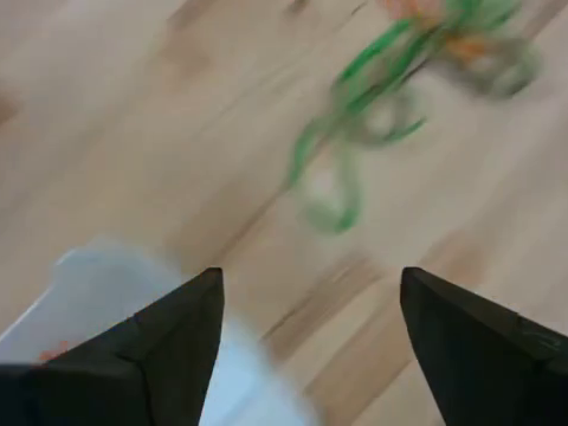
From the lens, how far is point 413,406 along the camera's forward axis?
26.2cm

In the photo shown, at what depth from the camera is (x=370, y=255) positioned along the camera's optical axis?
251 mm

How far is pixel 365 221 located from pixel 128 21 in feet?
0.620

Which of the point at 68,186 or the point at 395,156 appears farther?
the point at 395,156

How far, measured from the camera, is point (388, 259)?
0.253 m

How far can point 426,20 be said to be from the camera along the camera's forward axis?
0.252 meters

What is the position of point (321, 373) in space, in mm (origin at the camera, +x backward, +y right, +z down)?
(-251, 25, 106)

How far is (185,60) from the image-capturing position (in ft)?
0.756

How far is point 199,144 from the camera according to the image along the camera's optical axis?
233 mm

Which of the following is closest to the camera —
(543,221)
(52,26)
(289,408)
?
(52,26)

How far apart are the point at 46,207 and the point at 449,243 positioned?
0.836 ft

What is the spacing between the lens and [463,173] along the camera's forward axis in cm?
25.9

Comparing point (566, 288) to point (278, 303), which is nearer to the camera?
point (278, 303)

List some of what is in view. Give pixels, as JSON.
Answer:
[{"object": "green bands", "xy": [372, 107]}]

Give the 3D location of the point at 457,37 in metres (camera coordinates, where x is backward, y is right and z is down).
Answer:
(-0.255, 0.115, -0.117)

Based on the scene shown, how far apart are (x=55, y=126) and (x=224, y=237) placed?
0.388ft

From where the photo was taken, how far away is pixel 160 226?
0.232 m

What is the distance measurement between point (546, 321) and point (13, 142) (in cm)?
36.8
